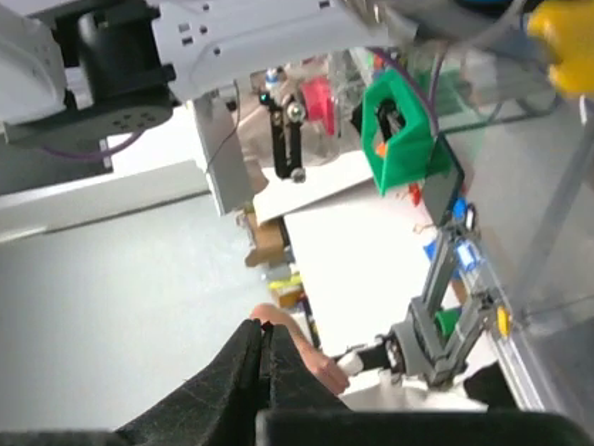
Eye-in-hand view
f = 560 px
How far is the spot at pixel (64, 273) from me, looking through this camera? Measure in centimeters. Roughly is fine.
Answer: The depth is 327 cm.
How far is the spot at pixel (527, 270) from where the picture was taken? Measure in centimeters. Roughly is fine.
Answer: Close to 69 cm.
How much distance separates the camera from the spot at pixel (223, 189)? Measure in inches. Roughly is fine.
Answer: Maybe 42 in.
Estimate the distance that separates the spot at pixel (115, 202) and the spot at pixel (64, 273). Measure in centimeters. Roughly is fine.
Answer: Close to 53 cm.
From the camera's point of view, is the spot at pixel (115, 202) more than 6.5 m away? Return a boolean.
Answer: False
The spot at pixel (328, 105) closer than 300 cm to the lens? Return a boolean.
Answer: True
